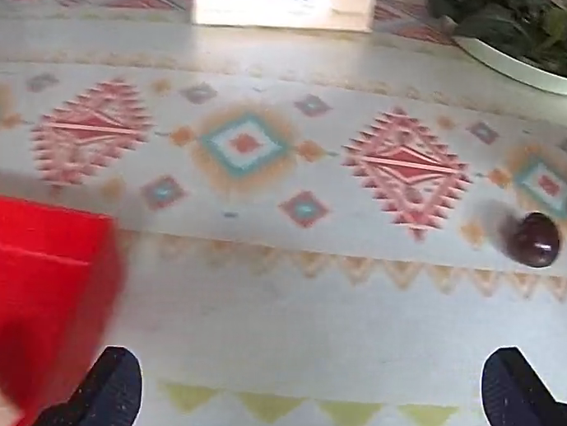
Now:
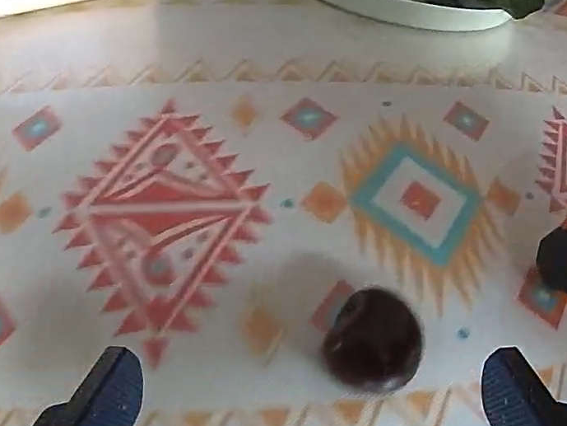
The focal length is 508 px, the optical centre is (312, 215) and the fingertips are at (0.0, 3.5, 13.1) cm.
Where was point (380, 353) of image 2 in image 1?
[543, 240]
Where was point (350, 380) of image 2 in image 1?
[521, 262]
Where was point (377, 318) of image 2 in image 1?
[540, 226]
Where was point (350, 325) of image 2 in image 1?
[527, 227]
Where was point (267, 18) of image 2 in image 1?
[447, 67]
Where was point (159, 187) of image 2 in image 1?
[404, 153]
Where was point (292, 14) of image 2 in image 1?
[462, 67]
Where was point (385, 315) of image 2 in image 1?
[544, 226]
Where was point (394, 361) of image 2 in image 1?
[549, 246]
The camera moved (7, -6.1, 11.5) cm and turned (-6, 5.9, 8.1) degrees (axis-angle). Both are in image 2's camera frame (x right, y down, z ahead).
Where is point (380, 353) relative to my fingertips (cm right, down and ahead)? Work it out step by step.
Match in image 1: (543, 240)
Lens distortion: large, but it has little effect on this depth
With the camera's turn undone = (543, 240) rotated by (6, -5.9, -8.1) degrees = (481, 159)
Disparity in y = 159 - 353 = -194 px
Pixels from centre = 159 - 215 = -56 px
Depth = (focal length × move down - pixels from centre × move ahead) / disparity = (508 × (-6.1) - (-56) × 11.5) / (-194) = (-3098.8 - (-644)) / (-194) = -2454.8 / (-194) = 12.7 cm
Right of the camera ≈ 1.7 cm
Down from the camera ≈ 3.6 cm
Offset = (right, down, depth) - fingertips = (1.7, 3.6, 12.7) - (0.0, 3.5, 13.1) = (1.7, 0.1, -0.4) cm
Is that point where the fingertips would close? yes
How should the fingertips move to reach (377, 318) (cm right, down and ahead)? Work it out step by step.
Match in image 1: (540, 226)
Lens distortion: large, but it has little effect on this depth
With the camera's turn undone = (540, 226) rotated by (6, -5.9, -8.1) degrees = (477, 146)
Disparity in y = 146 - 318 = -172 px
Pixels from centre = 146 - 215 = -69 px
Depth = (focal length × move down - pixels from centre × move ahead) / disparity = (508 × (-6.1) - (-69) × 11.5) / (-172) = (-3098.8 - (-793.5)) / (-172) = -2305.3 / (-172) = 13.4 cm
Right of the camera = (x - centre x) × depth / focal length = (377 - 312) × 13.4 / 508 = 1.7 cm
Down from the camera = (y - centre y) × depth / focal length = (318 - 215) × 13.4 / 508 = 2.7 cm
Offset = (right, down, depth) - fingertips = (1.7, 2.7, 13.4) - (0.0, 3.5, 13.1) = (1.7, -0.8, 0.3) cm
Is that point where the fingertips would close? maybe
